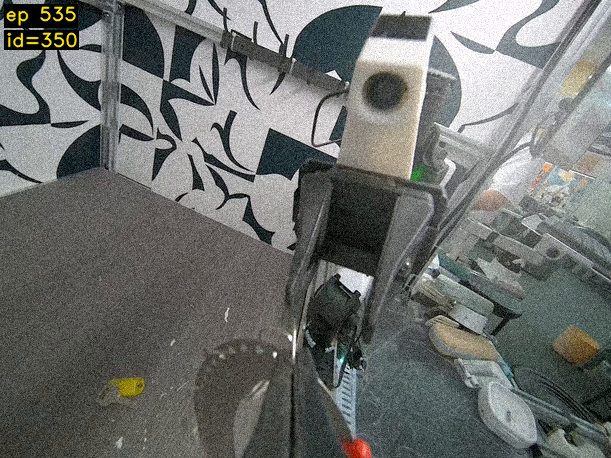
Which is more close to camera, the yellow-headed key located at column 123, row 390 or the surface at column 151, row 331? the yellow-headed key located at column 123, row 390
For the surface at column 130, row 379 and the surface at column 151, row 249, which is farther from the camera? the surface at column 151, row 249
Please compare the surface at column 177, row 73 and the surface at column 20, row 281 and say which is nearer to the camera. the surface at column 20, row 281
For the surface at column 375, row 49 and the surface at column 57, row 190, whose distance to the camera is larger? the surface at column 57, row 190
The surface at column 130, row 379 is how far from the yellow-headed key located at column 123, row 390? 1.4 centimetres
